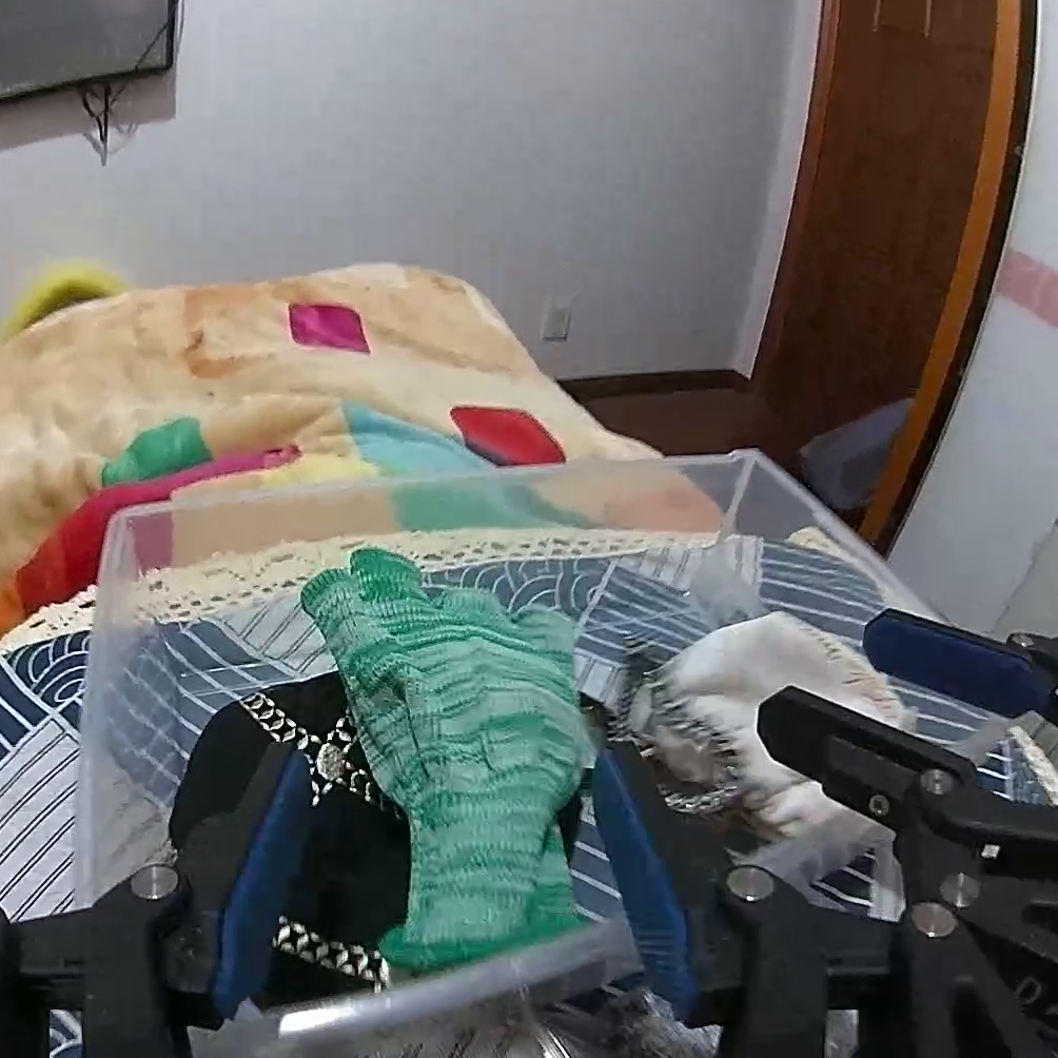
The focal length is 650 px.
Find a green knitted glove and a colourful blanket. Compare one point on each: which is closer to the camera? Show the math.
Green knitted glove: at (463, 696), depth ≈ 15.3 cm
Colourful blanket: at (369, 368), depth ≈ 59.2 cm
Compare the depths: 15.3 < 59.2
Closer: green knitted glove
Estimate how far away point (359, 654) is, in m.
0.159
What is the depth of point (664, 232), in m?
1.673
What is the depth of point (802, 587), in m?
0.238
